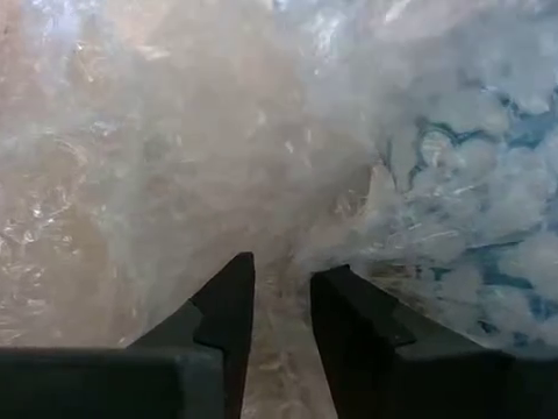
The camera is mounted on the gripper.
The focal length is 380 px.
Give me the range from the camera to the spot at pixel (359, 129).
10.4cm
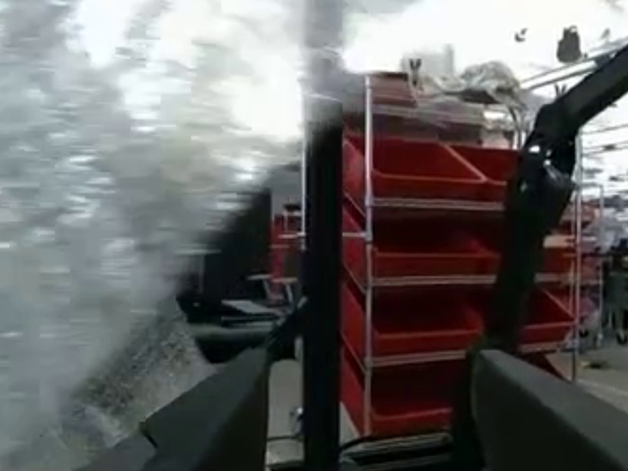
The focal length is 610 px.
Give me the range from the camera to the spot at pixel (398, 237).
287.4cm
